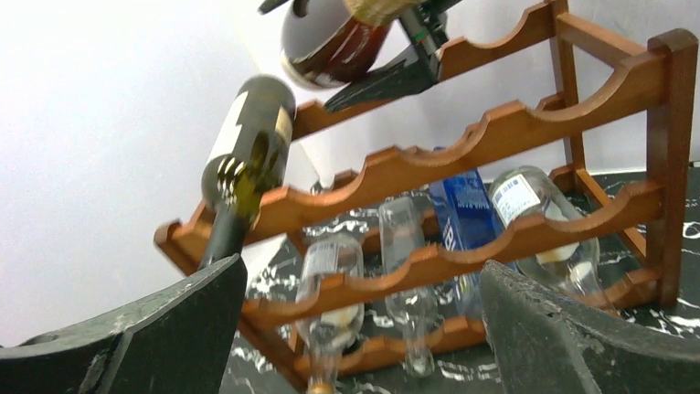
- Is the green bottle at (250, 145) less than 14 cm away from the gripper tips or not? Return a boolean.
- false
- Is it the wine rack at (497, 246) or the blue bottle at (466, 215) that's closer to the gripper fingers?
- the wine rack
